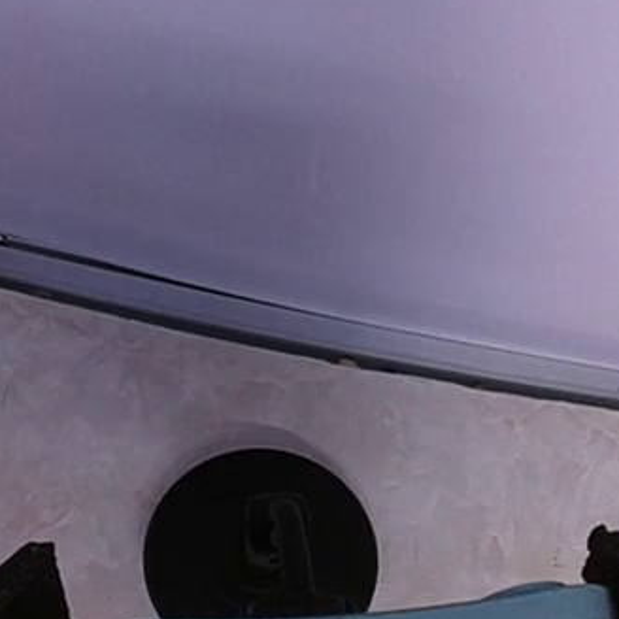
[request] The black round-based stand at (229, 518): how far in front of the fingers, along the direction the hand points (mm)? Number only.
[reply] 149
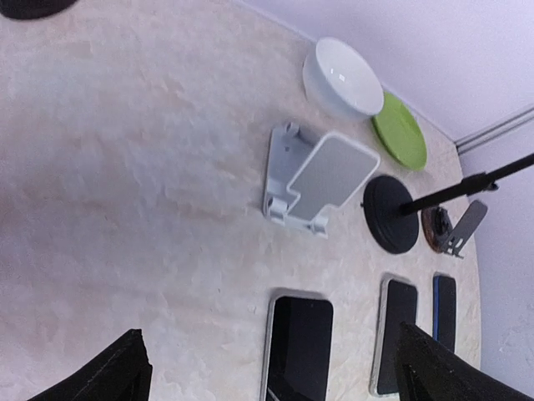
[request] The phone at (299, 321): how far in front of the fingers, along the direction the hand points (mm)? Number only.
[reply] 120
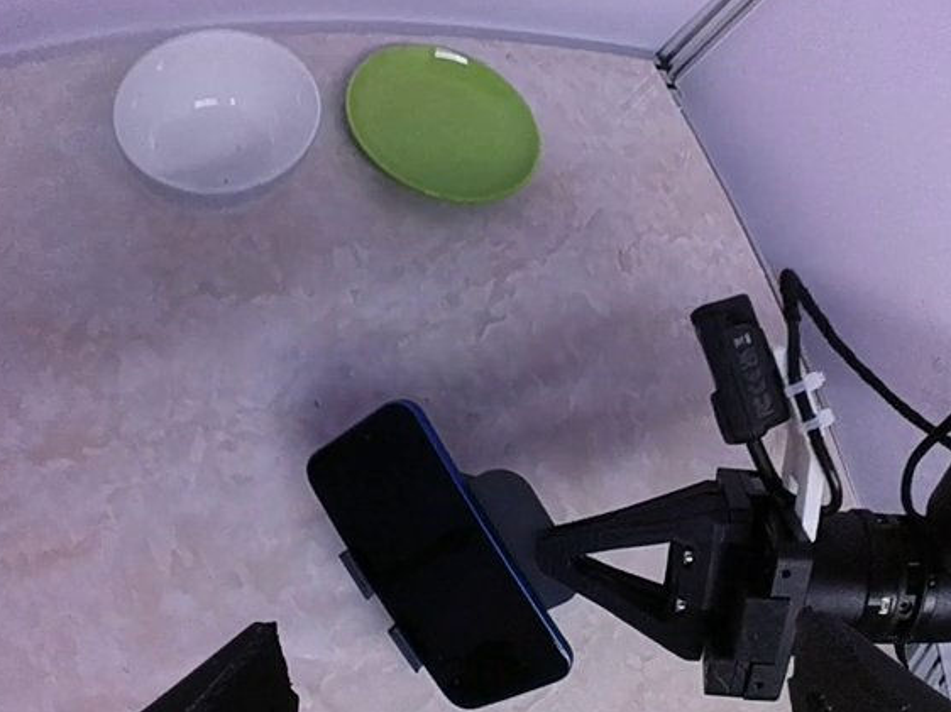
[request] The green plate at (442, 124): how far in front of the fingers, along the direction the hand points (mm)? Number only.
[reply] 385
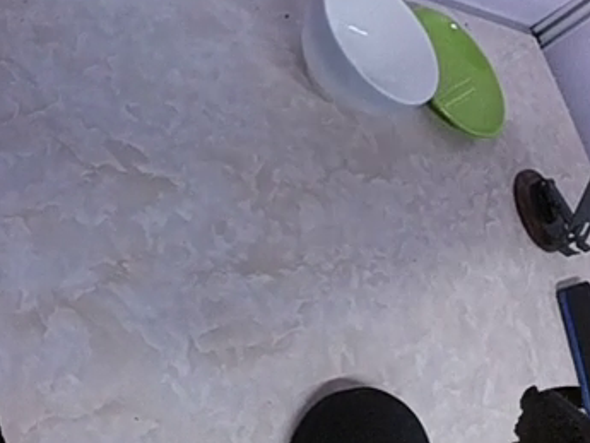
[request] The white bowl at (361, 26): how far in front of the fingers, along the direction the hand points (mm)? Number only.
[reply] 414
